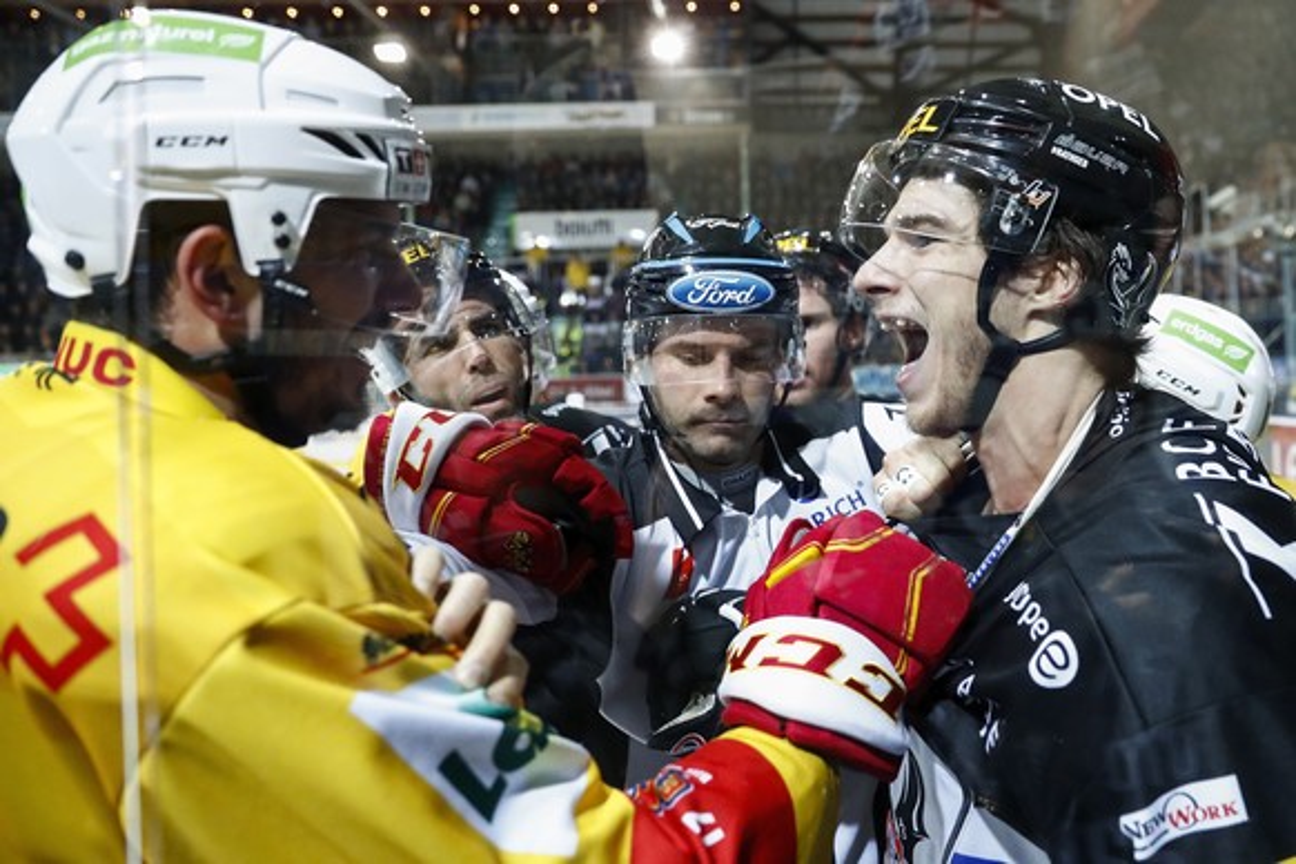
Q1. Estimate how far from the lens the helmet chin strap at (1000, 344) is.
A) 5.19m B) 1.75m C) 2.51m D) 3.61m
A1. B)

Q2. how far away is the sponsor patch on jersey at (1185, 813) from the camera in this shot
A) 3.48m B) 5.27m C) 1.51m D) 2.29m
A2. C)

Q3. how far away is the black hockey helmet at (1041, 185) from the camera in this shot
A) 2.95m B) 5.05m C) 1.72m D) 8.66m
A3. C)

